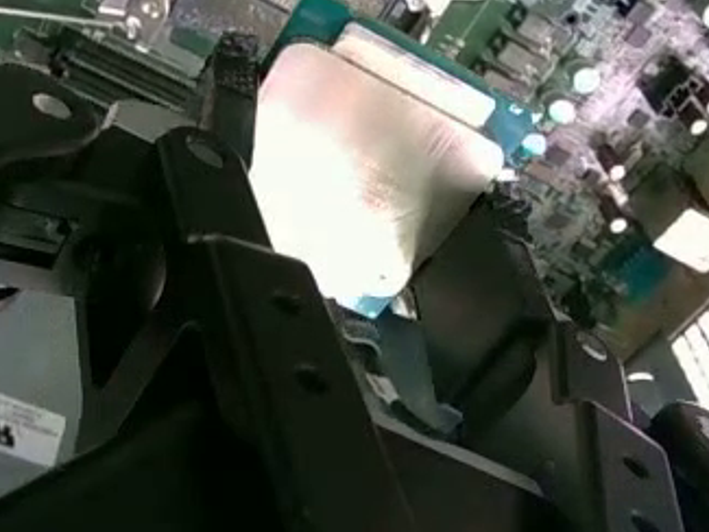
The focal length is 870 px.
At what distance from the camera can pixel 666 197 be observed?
0.290 meters

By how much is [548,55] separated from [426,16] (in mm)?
42

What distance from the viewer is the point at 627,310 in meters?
0.322

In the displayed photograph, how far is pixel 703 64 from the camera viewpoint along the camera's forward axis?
27.6 centimetres

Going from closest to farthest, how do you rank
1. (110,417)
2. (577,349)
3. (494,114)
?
(110,417) → (577,349) → (494,114)

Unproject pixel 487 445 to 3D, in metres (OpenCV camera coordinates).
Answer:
(0.017, 0.024, 0.117)

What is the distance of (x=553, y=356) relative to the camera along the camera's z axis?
118 millimetres

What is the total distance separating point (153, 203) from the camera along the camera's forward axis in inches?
4.00

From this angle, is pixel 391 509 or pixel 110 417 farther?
pixel 110 417

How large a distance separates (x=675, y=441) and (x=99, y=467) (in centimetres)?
7.6

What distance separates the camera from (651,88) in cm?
28.0

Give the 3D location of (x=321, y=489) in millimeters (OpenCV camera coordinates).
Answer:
(-3, 17, 67)

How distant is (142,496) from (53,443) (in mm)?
155

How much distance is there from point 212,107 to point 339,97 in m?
0.024

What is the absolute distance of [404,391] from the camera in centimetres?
30.2

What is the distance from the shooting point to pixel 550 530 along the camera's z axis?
0.291 feet

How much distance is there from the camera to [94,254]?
10.4 cm

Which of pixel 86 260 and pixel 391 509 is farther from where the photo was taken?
pixel 86 260

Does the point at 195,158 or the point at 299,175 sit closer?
the point at 195,158

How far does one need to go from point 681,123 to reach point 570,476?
223 millimetres

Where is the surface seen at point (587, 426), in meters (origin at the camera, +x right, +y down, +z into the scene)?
(0.026, 0.018, 0.099)

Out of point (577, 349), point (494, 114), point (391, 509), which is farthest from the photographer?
point (494, 114)

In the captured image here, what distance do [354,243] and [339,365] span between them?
7.7 cm
